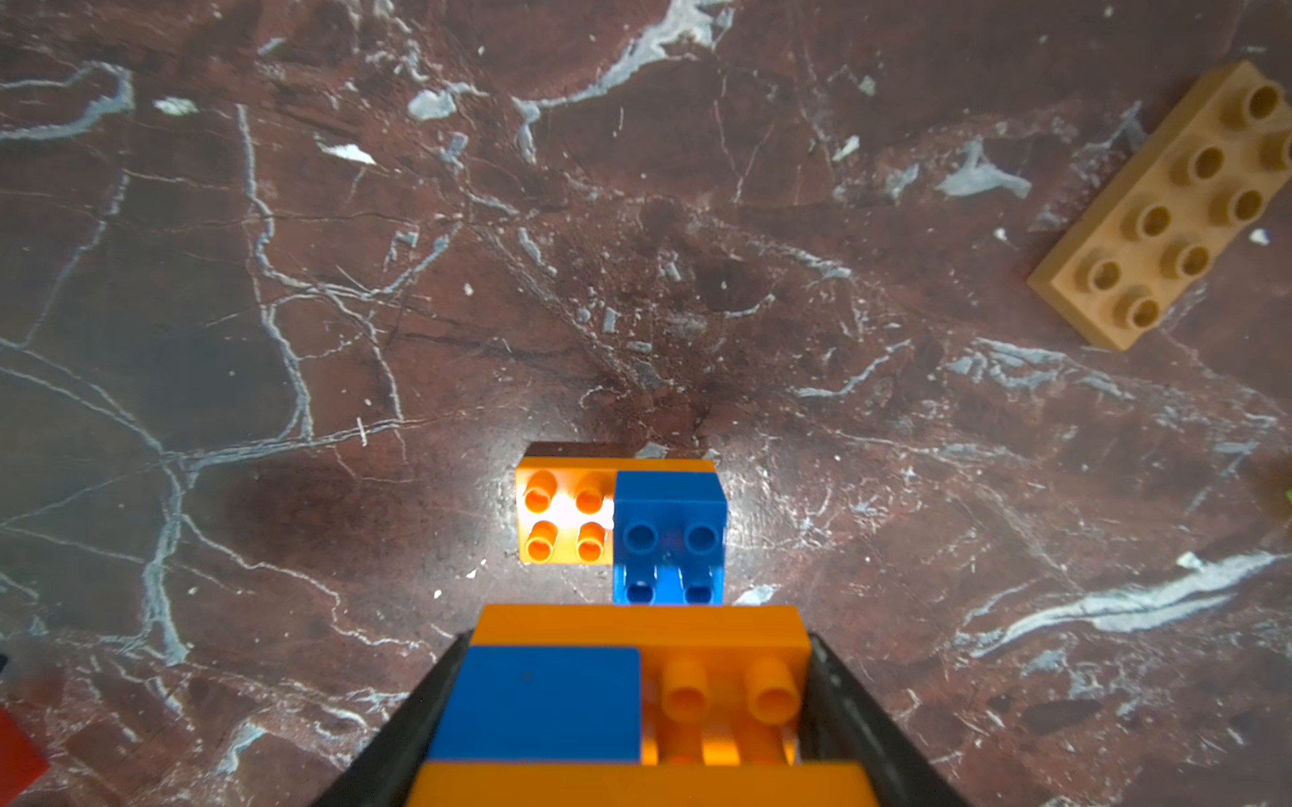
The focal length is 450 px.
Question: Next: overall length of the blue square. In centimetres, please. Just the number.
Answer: 3

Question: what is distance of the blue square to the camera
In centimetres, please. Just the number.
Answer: 8

